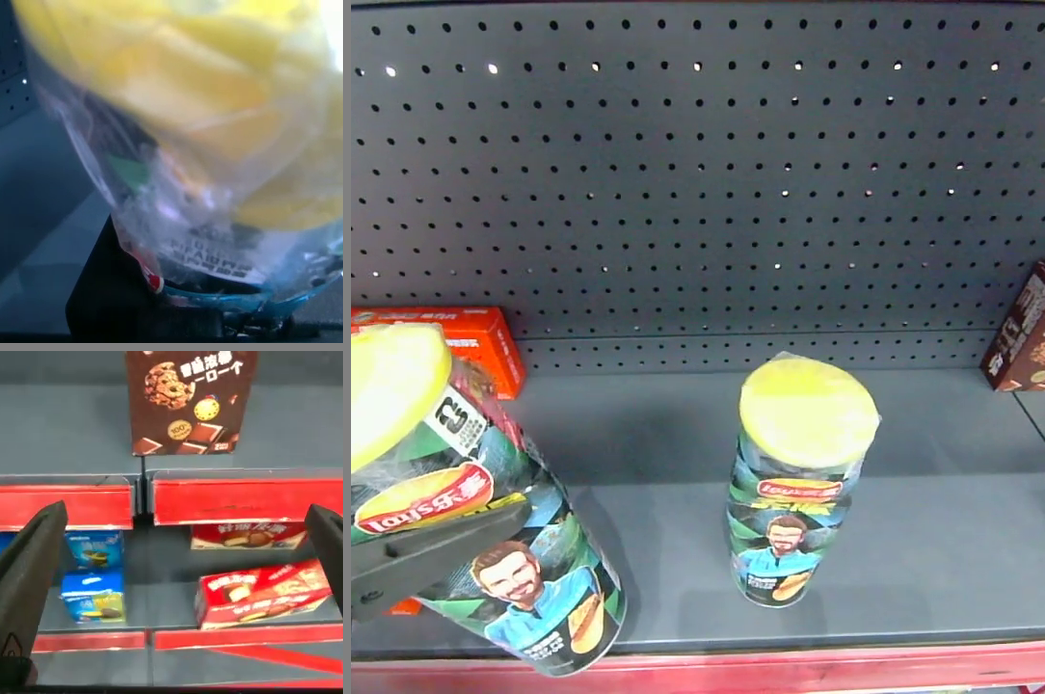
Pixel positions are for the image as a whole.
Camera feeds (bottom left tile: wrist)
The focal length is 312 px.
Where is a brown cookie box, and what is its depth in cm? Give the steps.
Pixel: (190, 399)
Opposite edges: (130, 404), (246, 404)
Size in pixels = 246 - 130 = 116 px
Real size ≈ 9.6 cm
Distance from the camera = focal length * real size / size in pixels = 312 * 9.6 / 116 = 25.8 cm
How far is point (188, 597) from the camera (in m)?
0.64
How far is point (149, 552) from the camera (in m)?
0.69
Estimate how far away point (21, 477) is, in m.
0.26
